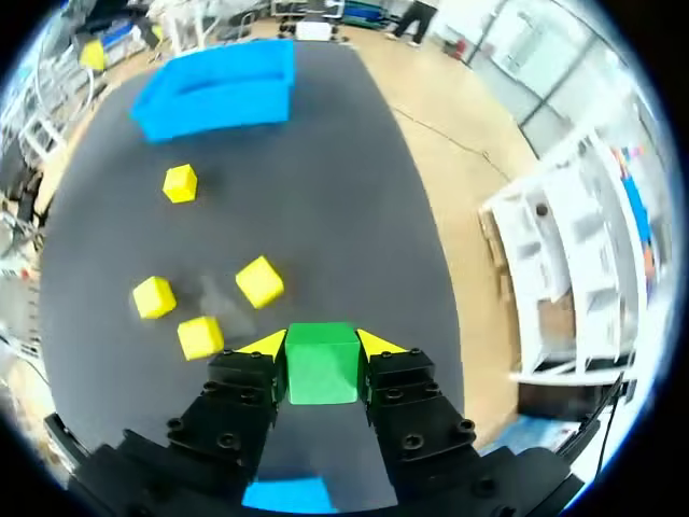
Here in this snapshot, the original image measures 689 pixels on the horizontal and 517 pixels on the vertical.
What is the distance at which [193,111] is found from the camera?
211 mm

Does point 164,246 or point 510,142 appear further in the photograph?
point 510,142

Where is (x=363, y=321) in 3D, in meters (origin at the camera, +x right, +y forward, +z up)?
(0.030, 0.210, -0.066)

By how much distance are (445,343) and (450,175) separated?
1321 mm

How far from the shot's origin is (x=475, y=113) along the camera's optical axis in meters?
1.511

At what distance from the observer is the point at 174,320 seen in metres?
0.186

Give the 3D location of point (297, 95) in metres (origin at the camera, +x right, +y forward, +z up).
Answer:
(-0.052, 0.289, 0.242)

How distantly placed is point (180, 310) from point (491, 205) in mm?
1508

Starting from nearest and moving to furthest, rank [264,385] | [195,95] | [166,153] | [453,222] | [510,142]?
[264,385] → [195,95] → [166,153] → [453,222] → [510,142]

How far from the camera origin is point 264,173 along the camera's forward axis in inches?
9.54

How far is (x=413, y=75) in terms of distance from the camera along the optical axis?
156.9 cm

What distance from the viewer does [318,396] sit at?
0.090 meters

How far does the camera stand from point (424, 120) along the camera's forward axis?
53.45 inches

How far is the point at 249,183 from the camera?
0.778ft

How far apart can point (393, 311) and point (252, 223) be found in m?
0.169

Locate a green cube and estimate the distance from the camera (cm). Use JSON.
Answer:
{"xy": [324, 372], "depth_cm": 9.1}

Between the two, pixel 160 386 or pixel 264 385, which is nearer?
pixel 264 385
